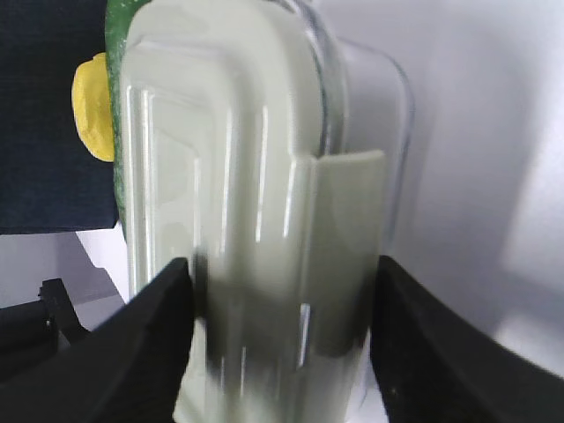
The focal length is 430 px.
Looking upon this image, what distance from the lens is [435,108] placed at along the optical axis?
0.386ft

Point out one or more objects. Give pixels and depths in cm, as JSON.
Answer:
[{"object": "lunch box", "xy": [256, 176], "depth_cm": 8.5}]

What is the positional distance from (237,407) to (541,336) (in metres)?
0.074

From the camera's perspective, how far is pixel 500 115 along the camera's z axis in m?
0.104

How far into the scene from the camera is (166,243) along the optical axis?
0.420 feet

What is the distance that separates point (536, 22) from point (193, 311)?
0.345 feet

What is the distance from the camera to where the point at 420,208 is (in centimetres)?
12.6

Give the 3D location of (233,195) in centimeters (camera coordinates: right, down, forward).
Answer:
(-1.0, 0.0, 8.7)

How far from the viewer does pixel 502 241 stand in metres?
0.108

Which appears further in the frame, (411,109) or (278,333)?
(411,109)

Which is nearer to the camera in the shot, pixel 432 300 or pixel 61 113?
pixel 432 300

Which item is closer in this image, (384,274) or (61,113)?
(384,274)

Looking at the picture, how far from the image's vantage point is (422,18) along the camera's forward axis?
117mm

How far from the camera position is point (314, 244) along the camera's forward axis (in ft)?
0.273

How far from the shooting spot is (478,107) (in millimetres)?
108

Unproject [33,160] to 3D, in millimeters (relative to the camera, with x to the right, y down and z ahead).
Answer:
(-175, -24, 303)

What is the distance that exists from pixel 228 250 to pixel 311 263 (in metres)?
0.018
